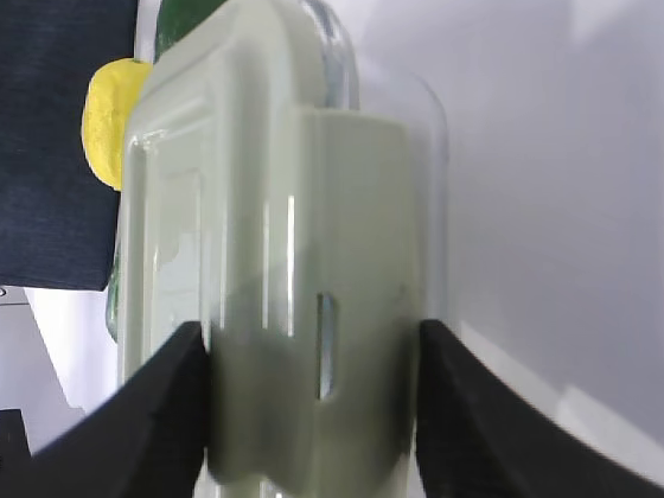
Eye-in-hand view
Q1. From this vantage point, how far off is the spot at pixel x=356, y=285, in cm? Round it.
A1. 10

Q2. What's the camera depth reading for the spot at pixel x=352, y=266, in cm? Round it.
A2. 10

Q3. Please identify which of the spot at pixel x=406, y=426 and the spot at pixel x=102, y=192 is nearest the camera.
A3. spot at pixel x=406, y=426

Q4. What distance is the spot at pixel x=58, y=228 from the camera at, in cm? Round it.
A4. 40

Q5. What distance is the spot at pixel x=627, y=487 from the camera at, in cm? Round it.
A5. 7

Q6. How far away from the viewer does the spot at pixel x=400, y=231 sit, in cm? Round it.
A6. 11

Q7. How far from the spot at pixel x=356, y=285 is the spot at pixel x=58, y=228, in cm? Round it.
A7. 36

